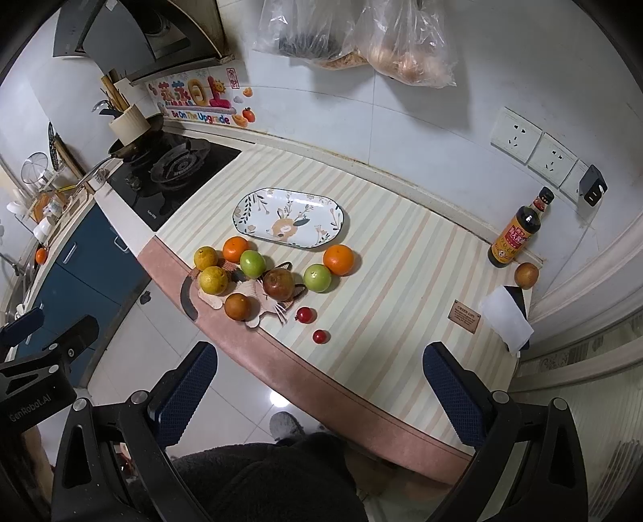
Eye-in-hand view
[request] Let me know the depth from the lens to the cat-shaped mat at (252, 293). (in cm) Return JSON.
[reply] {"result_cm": 52}
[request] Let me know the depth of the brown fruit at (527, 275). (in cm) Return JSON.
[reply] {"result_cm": 44}
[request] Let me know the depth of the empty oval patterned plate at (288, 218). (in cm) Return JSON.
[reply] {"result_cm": 60}
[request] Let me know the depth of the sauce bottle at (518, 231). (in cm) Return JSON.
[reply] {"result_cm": 40}
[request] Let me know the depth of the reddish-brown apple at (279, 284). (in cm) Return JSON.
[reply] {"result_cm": 47}
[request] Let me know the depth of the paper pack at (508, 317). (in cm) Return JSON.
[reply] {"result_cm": 44}
